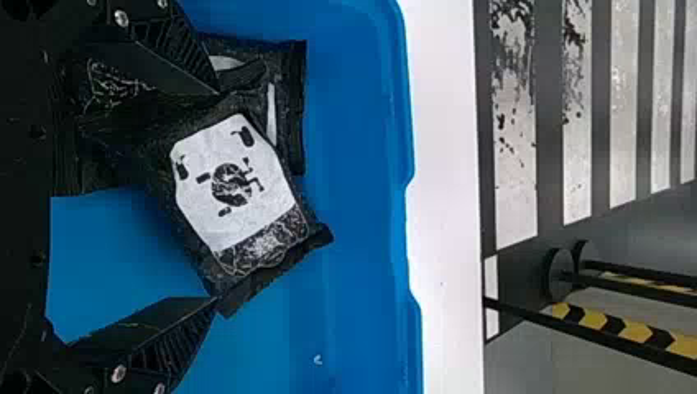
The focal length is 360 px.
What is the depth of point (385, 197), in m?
0.232
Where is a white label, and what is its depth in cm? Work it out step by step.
Location: (235, 196)
Opposite edges: (202, 130), (253, 233)
Apparent size = √((253 − 202)² + (233 − 130)²) = 115 px
Actual size ≈ 6.2 cm
Depth = focal length × actual size / apparent size = 360 × 6.2 / 115 = 19.4 cm
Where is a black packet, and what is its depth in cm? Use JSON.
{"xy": [184, 145], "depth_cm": 18.2}
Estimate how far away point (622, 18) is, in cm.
254.2
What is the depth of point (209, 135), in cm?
18.7
